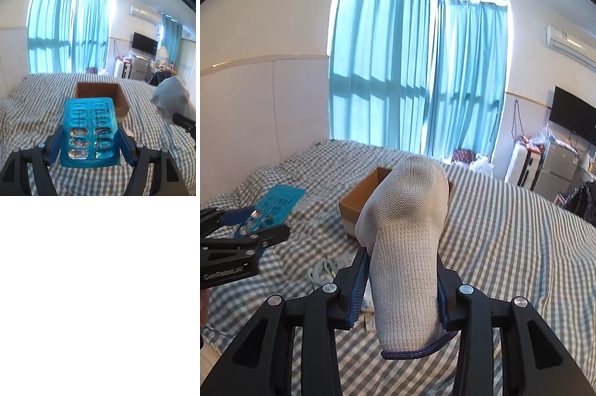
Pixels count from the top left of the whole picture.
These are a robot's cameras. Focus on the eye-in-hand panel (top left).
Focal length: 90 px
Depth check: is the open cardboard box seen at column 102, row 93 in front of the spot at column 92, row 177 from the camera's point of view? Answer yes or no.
No.
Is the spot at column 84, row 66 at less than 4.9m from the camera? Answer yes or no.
Yes.
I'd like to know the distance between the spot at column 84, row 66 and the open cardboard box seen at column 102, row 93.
A straight line from the spot at column 84, row 66 to the open cardboard box seen at column 102, row 93 would be 2077mm long.
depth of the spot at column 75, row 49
From the lens, the spot at column 75, row 49 is about 2060mm away.
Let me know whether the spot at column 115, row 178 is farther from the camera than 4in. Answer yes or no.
Yes.
